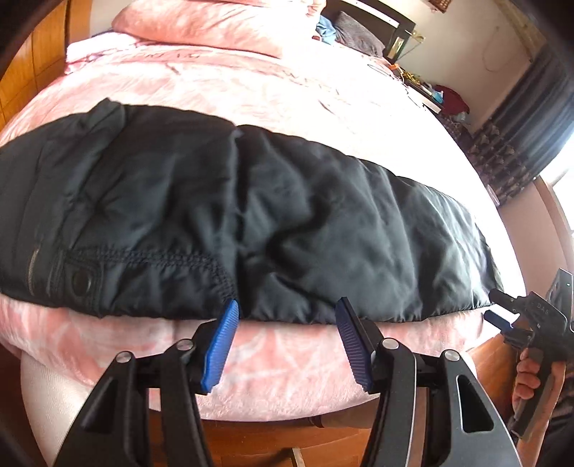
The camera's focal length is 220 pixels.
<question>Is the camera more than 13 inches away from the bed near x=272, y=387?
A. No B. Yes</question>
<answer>A</answer>
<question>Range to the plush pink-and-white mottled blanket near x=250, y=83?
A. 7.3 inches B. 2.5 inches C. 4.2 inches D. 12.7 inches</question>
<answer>D</answer>
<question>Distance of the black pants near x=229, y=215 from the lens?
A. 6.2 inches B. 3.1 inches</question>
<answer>A</answer>
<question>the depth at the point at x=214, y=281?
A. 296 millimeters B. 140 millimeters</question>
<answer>B</answer>
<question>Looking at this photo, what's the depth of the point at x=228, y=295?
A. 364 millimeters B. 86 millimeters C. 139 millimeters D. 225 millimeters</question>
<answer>C</answer>
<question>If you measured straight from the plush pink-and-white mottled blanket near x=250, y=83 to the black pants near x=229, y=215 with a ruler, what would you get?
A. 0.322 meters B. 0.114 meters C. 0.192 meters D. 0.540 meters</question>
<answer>A</answer>
